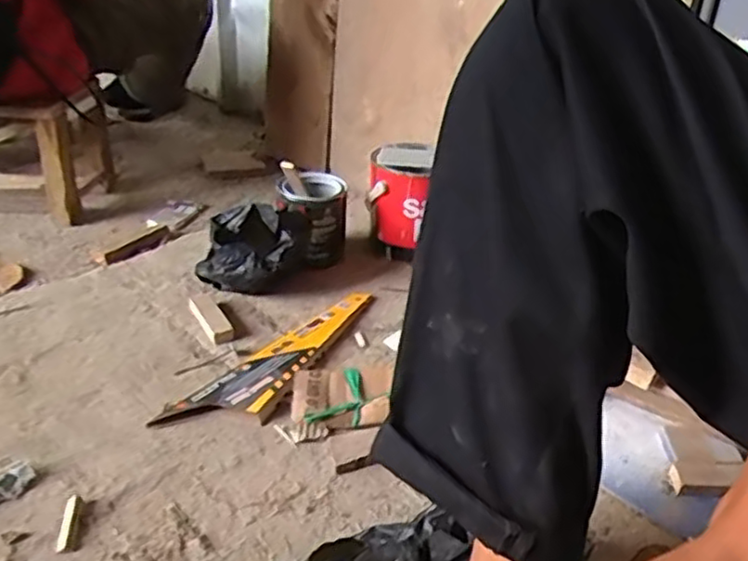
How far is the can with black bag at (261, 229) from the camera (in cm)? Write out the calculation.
Endpoints: (195, 268), (347, 206)
True span ≈ 25.0 cm
Span in pixels = √((347 - 195)² + (268 - 206)²) = 164 px
Focal length ≈ 690 px
Depth = focal length · true span / span in pixels = 690 · 25.0 / 164 = 105.2 cm
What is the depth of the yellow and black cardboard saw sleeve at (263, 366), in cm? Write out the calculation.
Endpoints: (151, 427), (371, 293)
True span ≈ 33.6 cm
Span in pixels = √((371 - 151)² + (427 - 293)²) = 258 px
Depth = focal length · true span / span in pixels = 690 · 33.6 / 258 = 89.9 cm
